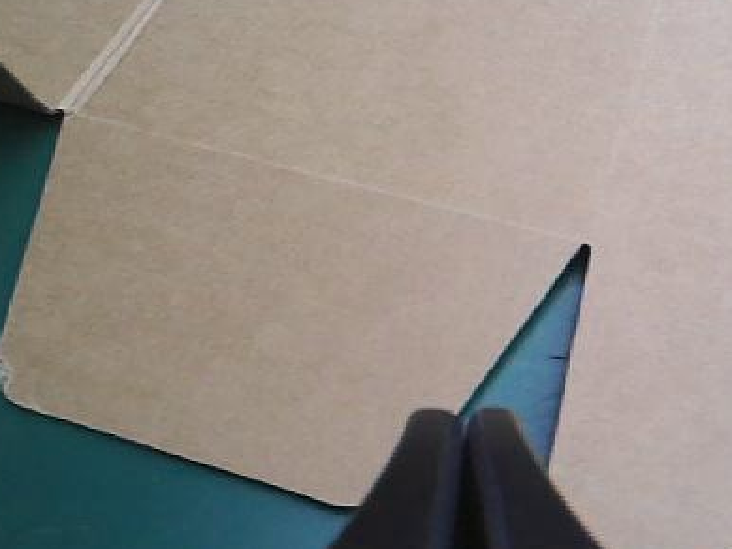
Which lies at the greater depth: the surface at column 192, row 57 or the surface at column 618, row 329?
the surface at column 192, row 57
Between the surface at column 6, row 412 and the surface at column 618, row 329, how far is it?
172mm
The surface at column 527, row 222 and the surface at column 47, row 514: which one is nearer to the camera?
the surface at column 47, row 514
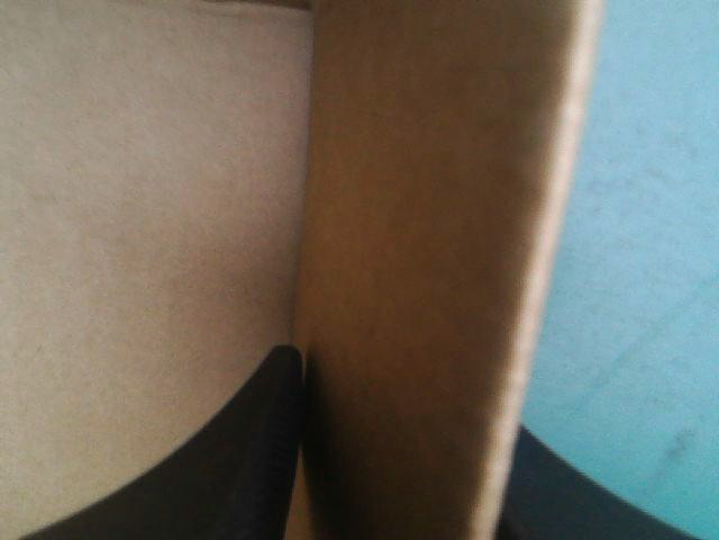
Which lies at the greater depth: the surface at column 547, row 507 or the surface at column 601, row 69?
the surface at column 601, row 69
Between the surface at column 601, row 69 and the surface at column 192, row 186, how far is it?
101mm
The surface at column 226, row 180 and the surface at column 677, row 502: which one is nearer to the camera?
the surface at column 226, row 180
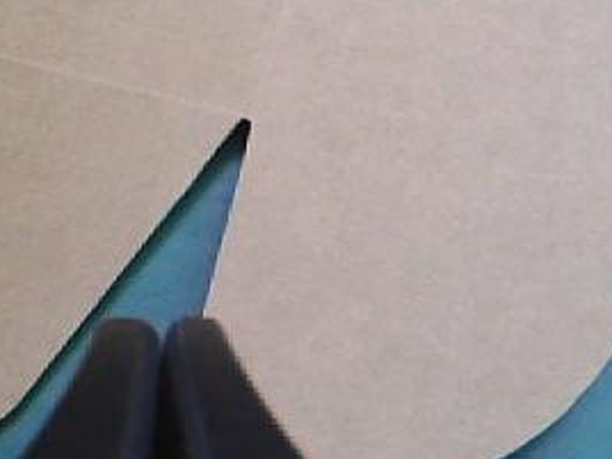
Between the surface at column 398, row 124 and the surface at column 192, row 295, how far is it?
73mm
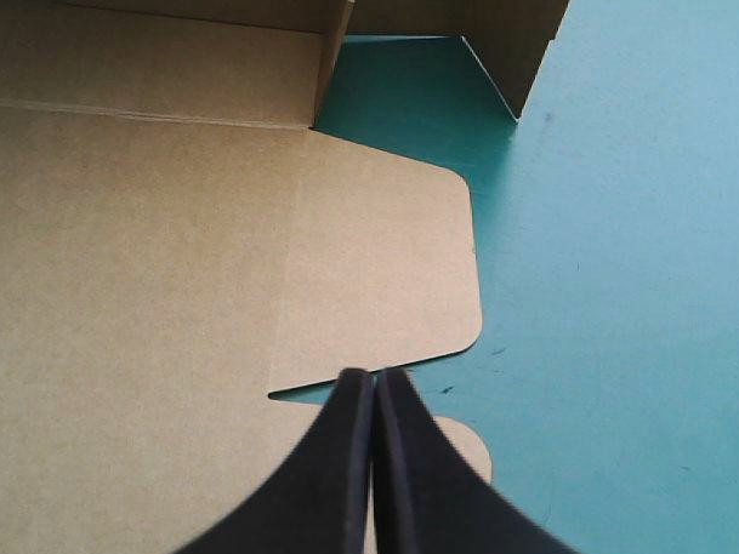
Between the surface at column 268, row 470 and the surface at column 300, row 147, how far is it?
190mm
